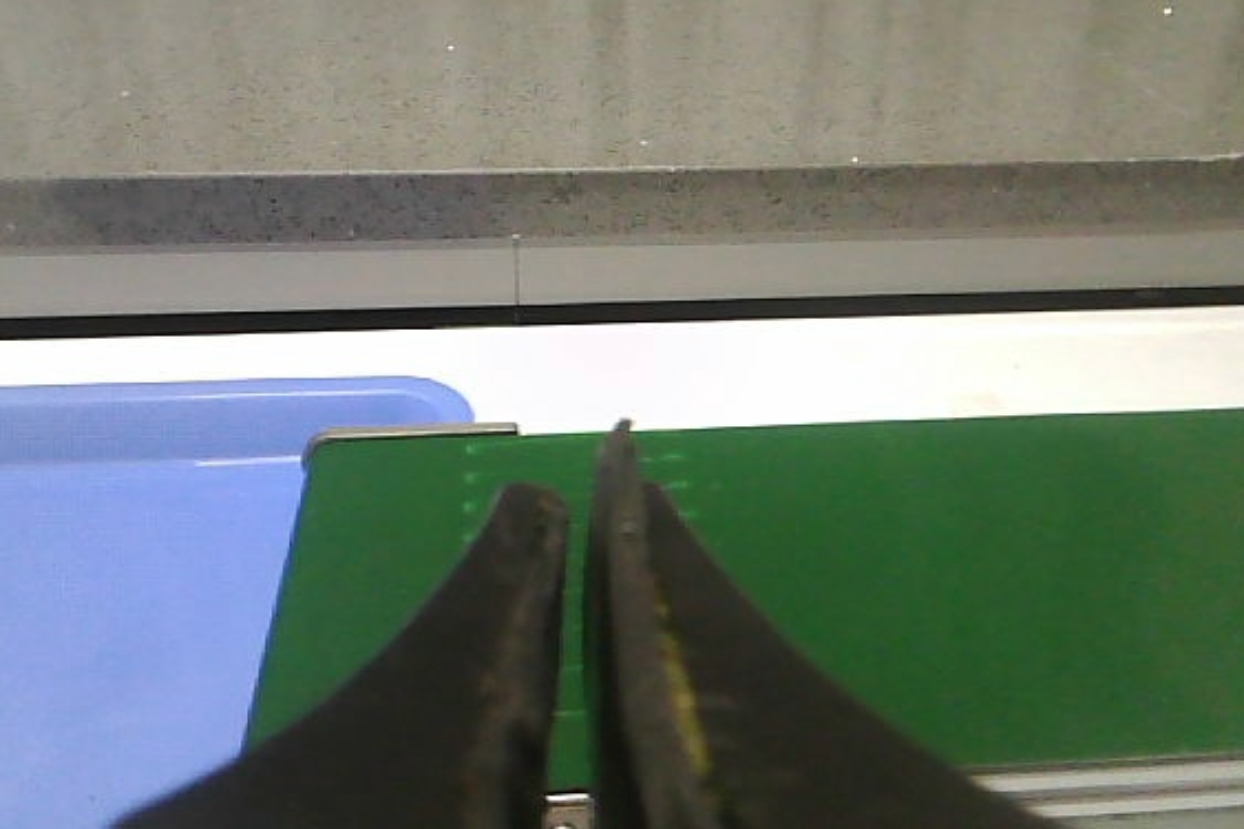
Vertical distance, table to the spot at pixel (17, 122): 0.10 m
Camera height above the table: 0.34 m
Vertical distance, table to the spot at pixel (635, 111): 0.09 m
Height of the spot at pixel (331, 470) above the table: 0.07 m
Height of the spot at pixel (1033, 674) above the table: 0.07 m
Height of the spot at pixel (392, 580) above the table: 0.07 m
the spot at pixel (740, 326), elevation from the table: 0.00 m
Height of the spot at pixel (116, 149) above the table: 0.10 m
